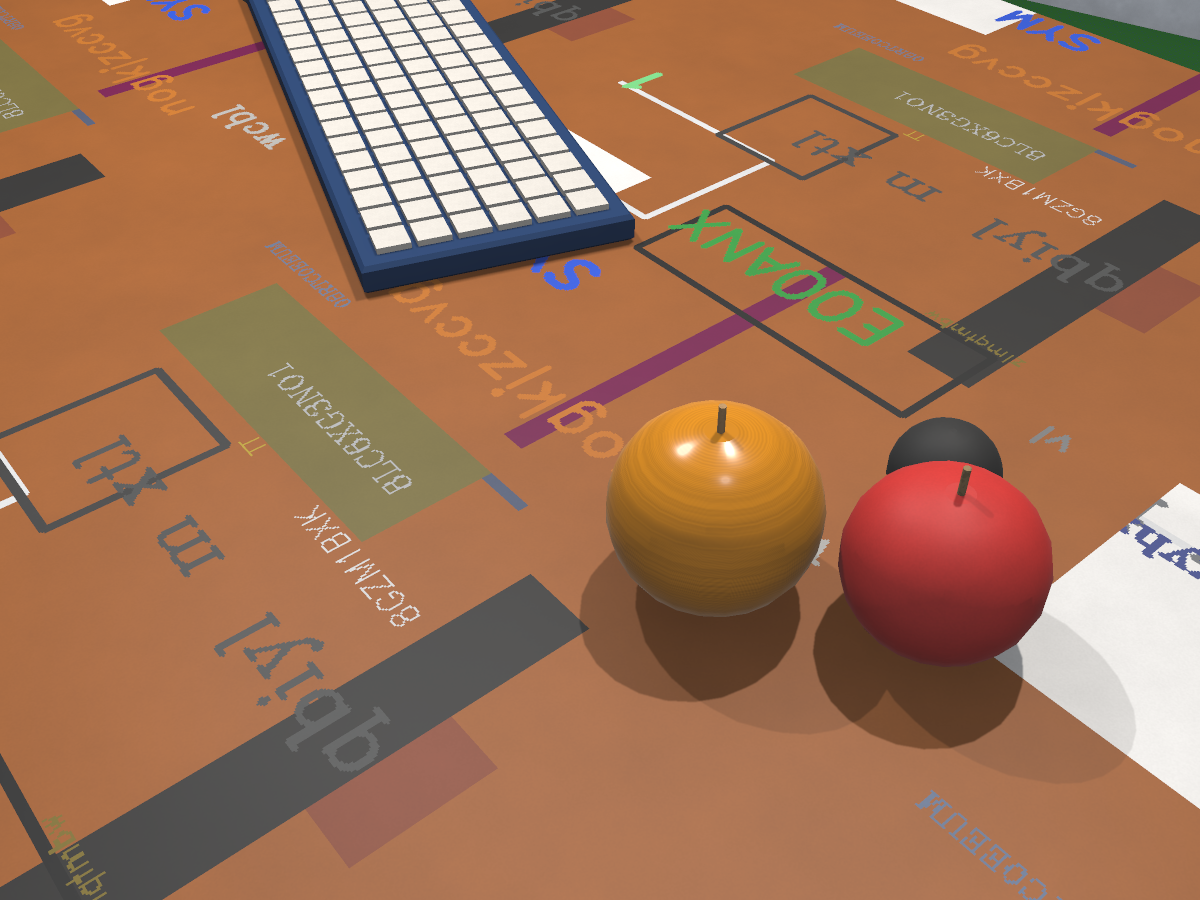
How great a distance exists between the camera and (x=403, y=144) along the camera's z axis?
2.082 feet

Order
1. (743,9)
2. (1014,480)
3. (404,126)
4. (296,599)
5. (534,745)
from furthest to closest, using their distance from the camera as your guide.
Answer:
(743,9) > (404,126) > (1014,480) > (296,599) > (534,745)

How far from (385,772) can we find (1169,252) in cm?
43.5

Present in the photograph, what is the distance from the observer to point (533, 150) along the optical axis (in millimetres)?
633

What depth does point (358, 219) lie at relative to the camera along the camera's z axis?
1.923 feet

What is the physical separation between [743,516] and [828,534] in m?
0.08

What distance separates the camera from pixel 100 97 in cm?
71.4

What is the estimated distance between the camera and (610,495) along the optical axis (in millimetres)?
404

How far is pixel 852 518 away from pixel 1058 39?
19.76 inches

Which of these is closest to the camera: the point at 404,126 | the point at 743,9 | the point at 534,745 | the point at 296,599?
the point at 534,745

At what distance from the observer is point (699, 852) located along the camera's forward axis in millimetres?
355

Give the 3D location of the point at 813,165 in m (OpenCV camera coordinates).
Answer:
(0.111, -0.147, 0.651)

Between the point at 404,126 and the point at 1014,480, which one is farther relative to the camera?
the point at 404,126

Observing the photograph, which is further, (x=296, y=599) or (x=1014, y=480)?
(x=1014, y=480)

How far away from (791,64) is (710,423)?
0.42 m

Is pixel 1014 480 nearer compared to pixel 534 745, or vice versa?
pixel 534 745

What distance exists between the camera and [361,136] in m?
0.65

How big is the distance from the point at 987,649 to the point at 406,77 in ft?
1.56

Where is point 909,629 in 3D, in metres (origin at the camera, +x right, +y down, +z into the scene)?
(0.093, 0.054, 0.376)

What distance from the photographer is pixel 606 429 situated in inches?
19.42

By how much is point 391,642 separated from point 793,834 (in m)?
0.14

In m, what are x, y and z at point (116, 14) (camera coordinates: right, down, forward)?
(-0.309, -0.278, 0.803)

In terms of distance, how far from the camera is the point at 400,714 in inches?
15.40
